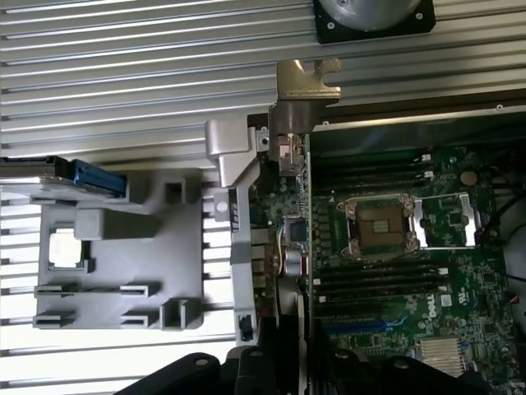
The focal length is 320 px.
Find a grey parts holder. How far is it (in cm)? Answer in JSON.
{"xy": [125, 232], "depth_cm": 33.9}
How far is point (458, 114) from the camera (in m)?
0.256
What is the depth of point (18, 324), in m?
0.432
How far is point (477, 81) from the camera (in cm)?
42.5
